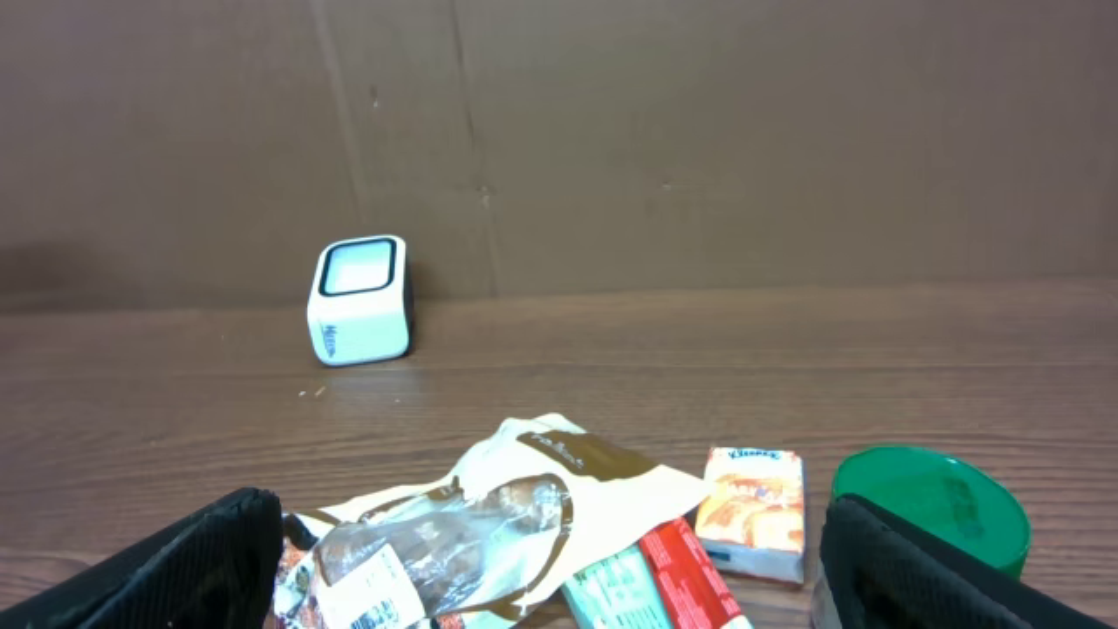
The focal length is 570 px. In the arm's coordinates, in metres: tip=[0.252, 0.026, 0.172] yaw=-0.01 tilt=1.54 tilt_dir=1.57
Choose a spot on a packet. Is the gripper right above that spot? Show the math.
Packet: at (752, 512)
Spot straight below the gripper: below the picture
Offset right in the picture ≈ 0.087 m
Offset up in the picture ≈ 0.149 m
Picture right, in the arm's axes = (cos(yaw), sin(yaw)) = (cos(-0.01), sin(-0.01)) = (1.000, -0.010)
Picture up, in the arm's axes = (-sin(yaw), cos(yaw)) = (0.010, 1.000)
Move = offset right × picture right + offset up × picture up = 0.087 × (1.000, -0.010) + 0.149 × (0.010, 1.000) = (0.088, 0.148) m
New position = tip + move = (0.252, 0.026) + (0.088, 0.148) = (0.340, 0.174) m
Distance to move = √(0.088² + 0.148²) = 0.172 m
Lined up (within 0.02 m)? 0.172 ≥ 0.02, so no
